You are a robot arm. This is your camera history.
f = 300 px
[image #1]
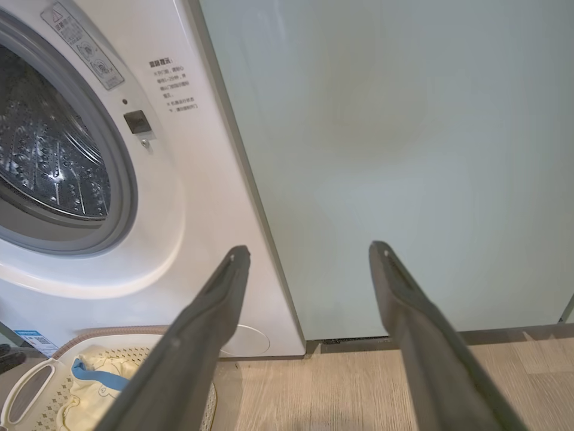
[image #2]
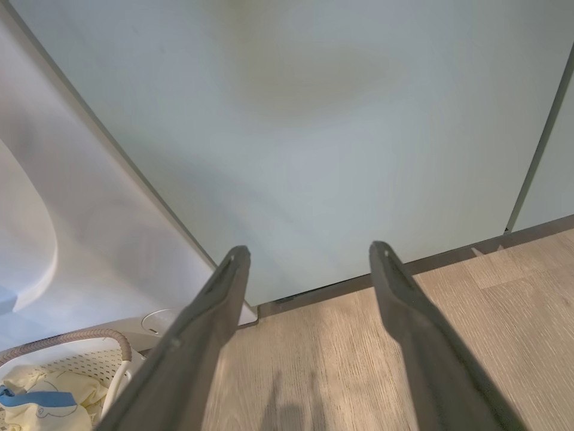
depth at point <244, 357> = 50.7 cm
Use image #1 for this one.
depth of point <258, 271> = 41.7 cm
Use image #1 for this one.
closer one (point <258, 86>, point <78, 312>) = point <258, 86>
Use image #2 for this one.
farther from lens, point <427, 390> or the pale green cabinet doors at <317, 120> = the pale green cabinet doors at <317, 120>
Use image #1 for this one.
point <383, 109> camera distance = 26.8 cm
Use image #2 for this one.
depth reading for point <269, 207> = 32.7 cm
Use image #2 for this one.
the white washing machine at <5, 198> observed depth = 29.8 cm
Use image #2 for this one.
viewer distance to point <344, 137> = 27.6 cm
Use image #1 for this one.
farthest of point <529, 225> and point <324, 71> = point <529, 225>
